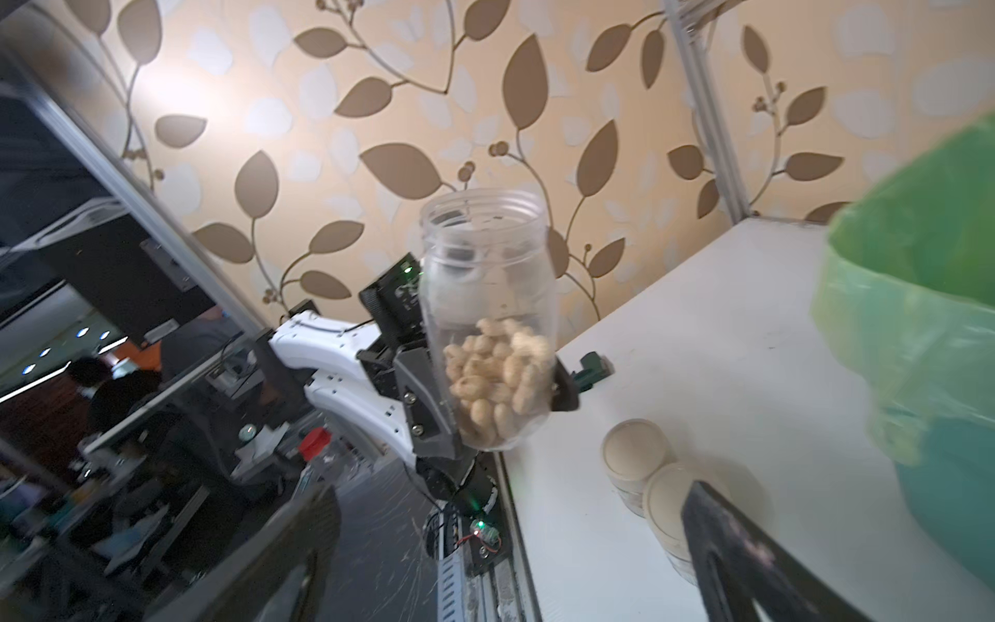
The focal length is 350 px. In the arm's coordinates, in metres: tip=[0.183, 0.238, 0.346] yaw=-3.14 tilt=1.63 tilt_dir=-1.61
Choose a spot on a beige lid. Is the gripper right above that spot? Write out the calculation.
Beige lid: at (634, 446)
Spot straight below the gripper: below the picture
Gap right in the picture ≈ 0.018 m
Gap up in the picture ≈ 0.250 m
Picture right, in the arm's axes = (cos(yaw), sin(yaw)) = (cos(-3.14), sin(-3.14)) = (-1.000, -0.002)
Picture up, in the arm's axes = (-sin(yaw), cos(yaw)) = (0.002, -1.000)
Move = gap right × picture right + gap up × picture up = 0.018 × (-1.000, -0.002) + 0.250 × (0.002, -1.000) = (-0.017, -0.250) m
New position = tip + move = (0.183, 0.238) + (-0.017, -0.250) = (0.166, -0.012) m
Length of the move = √((-0.017)² + (-0.250)²) = 0.251 m
Lined up (within 0.02 m)? 0.251 ≥ 0.02, so no
